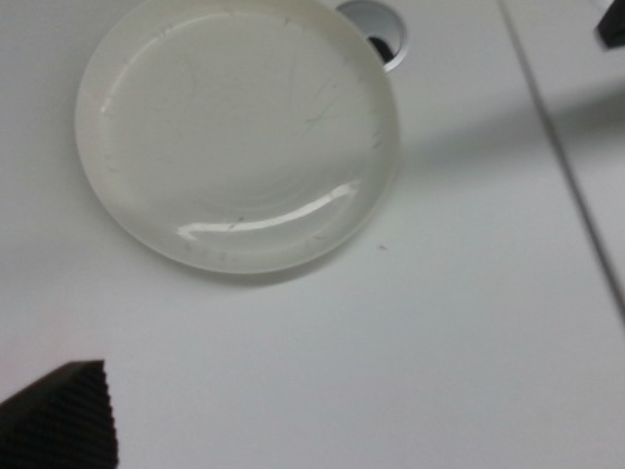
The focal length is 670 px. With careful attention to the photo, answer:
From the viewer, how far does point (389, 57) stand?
1.450 feet

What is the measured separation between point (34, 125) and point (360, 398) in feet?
0.81

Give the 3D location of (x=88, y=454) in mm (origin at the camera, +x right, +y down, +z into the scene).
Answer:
(-36, 36, 113)

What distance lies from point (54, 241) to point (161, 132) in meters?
0.09

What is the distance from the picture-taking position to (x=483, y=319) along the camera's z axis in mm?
393

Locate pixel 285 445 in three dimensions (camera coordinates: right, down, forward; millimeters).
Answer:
(-14, 114, 363)

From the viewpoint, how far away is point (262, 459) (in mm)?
360

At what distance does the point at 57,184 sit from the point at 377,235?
0.615 ft

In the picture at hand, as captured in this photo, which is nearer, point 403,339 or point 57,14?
point 403,339

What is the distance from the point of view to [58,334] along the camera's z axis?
1.216 ft

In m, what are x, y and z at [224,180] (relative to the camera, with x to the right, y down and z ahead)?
(-0.052, -0.032, 0.403)

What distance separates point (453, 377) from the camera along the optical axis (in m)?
0.38

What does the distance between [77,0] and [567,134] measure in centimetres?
32.8

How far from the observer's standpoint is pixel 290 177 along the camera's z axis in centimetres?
40.7

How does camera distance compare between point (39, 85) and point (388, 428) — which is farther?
point (39, 85)

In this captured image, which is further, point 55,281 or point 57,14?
point 57,14

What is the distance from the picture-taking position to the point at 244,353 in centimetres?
37.6

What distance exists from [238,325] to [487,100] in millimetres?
220

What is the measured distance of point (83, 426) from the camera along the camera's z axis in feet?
0.36

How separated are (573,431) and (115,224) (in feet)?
0.94

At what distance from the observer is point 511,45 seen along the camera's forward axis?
1.503 feet
